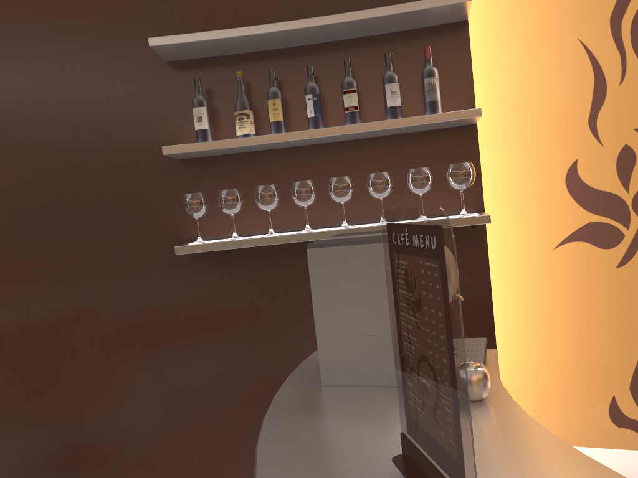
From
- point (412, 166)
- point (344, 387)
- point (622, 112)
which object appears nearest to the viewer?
point (344, 387)

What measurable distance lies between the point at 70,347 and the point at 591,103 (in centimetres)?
289

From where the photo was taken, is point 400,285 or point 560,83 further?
point 560,83

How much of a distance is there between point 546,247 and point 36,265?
2616 millimetres

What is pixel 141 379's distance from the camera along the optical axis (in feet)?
8.54

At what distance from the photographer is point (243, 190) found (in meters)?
2.56

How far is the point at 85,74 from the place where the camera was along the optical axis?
8.20 feet

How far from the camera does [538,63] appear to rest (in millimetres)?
3000

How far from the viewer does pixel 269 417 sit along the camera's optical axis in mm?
1147

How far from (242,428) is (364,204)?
1.21 metres

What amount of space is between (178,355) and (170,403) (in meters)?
0.23

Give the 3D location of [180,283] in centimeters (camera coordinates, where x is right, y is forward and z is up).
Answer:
(-65, 259, -21)

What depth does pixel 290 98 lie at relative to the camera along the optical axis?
2517mm

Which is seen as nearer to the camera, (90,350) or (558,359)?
(90,350)

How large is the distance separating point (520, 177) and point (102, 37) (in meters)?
2.26

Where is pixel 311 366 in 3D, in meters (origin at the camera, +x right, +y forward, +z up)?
(-0.02, 1.48, -0.34)

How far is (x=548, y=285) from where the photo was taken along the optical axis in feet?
10.2

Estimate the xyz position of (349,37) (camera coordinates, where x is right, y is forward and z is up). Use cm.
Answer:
(13, 244, 89)

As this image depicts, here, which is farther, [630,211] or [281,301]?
[630,211]

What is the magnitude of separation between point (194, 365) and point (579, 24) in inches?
103

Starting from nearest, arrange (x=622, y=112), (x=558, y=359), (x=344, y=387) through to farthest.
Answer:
(x=344, y=387) < (x=622, y=112) < (x=558, y=359)

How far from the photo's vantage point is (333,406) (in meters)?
1.17

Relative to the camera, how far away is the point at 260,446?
3.33 feet
